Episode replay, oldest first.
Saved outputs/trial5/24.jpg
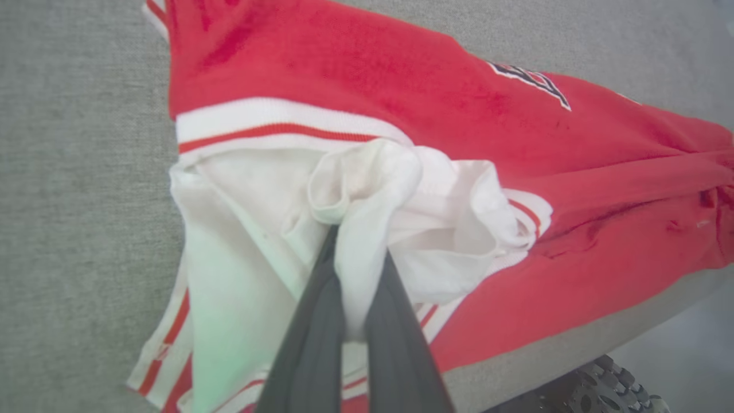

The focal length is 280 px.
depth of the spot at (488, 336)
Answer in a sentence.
By my estimate, the spot at (488, 336) is 146 mm from the camera.
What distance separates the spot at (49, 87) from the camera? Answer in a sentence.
The camera sees the spot at (49, 87) at a depth of 105 mm.
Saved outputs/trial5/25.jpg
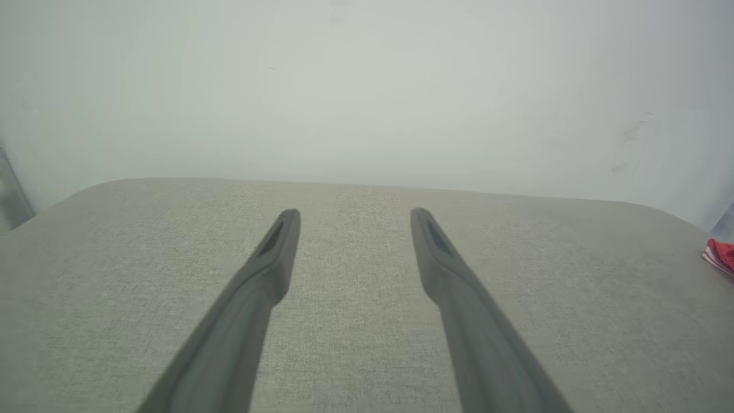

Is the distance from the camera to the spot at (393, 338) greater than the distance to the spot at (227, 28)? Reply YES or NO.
NO
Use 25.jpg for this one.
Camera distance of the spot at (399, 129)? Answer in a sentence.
Along the camera's viewing axis, the spot at (399, 129) is 618 mm out.
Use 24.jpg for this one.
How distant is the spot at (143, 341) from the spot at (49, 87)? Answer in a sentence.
The estimated distance from the spot at (143, 341) to the spot at (49, 87) is 106 mm.
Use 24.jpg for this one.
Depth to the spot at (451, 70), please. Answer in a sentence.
From where the picture was taken, the spot at (451, 70) is about 141 mm away.
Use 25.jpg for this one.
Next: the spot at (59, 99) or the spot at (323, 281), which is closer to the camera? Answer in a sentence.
Checking the spot at (59, 99) against the spot at (323, 281), the one with less depth is the spot at (323, 281).
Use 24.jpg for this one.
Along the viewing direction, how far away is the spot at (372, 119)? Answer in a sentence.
The spot at (372, 119) sits 123 mm from the camera.
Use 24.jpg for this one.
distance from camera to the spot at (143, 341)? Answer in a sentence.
The depth at the spot at (143, 341) is 105 mm.
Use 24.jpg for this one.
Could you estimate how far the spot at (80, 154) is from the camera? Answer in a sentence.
By my estimate, the spot at (80, 154) is 104 mm from the camera.
